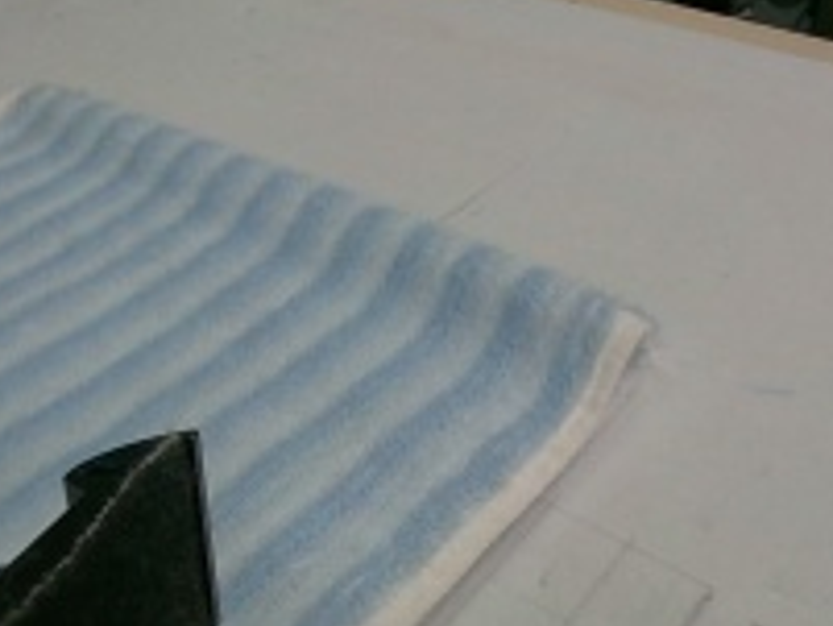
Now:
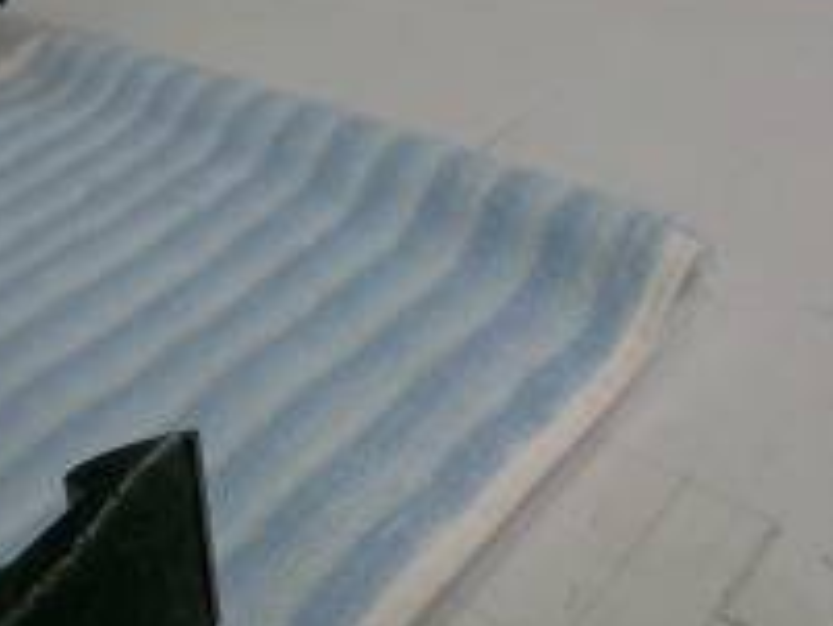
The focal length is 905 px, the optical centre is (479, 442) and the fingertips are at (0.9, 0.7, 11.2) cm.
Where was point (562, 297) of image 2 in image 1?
[518, 368]
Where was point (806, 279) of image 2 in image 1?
[743, 359]
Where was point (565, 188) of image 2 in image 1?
[523, 264]
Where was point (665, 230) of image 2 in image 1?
[614, 309]
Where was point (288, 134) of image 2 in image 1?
[261, 199]
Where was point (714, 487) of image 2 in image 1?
[654, 553]
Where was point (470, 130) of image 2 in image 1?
[433, 202]
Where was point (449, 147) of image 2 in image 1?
[415, 219]
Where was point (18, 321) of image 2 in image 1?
out of view
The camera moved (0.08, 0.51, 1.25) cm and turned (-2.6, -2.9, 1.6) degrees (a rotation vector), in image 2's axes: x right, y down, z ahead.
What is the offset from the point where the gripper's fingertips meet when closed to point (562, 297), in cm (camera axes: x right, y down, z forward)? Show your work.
Match in image 1: (518, 368)
Lens distortion: small
Without the rotation = (518, 368) rotated by (2.6, 2.9, -1.6) degrees = (562, 324)
Shift in y = 324 − 297 = 27 px
Pixels from centre = 324 − 442 = -118 px
Depth = (focal length × move down − pixels from centre × move ahead) ÷ shift = (905 × 0.51 − (-118) × 1.25) ÷ 27 = (461.55 − (-147.5)) ÷ 27 = 609.05 ÷ 27 = 22.6 cm
Right of the camera = (x − centre x) × depth ÷ focal length = (562 − 479) × 22.6 ÷ 905 = 2.1 cm
Down from the camera = (y − centre y) × depth ÷ focal length = (297 − 442) × 22.6 ÷ 905 = -3.6 cm
From the fingertips = (right, down, depth) − fingertips = (2.1, -3.6, 22.6) − (0.9, 0.7, 11.2) = (1.2, -4.3, 11.4) cm
Between the fingers? no
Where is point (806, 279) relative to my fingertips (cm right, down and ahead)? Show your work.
Match in image 1: (743, 359)
Lens distortion: small
Without the rotation = (743, 359) rotated by (2.6, 2.9, -1.6) degrees = (792, 308)
Shift in y = 308 − 279 = 29 px
Pixels from centre = 308 − 442 = -134 px
Depth = (focal length × move down − pixels from centre × move ahead) ÷ shift = (905 × 0.51 − (-134) × 1.25) ÷ 29 = (461.55 − (-167.5)) ÷ 29 = 629.05 ÷ 29 = 21.7 cm
Right of the camera = (x − centre x) × depth ÷ focal length = (806 − 479) × 21.7 ÷ 905 = 7.8 cm
Down from the camera = (y − centre y) × depth ÷ focal length = (279 − 442) × 21.7 ÷ 905 = -3.9 cm
From the fingertips = (right, down, depth) − fingertips = (7.8, -3.9, 21.7) − (0.9, 0.7, 11.2) = (6.9, -4.6, 10.5) cm
Between the fingers? no
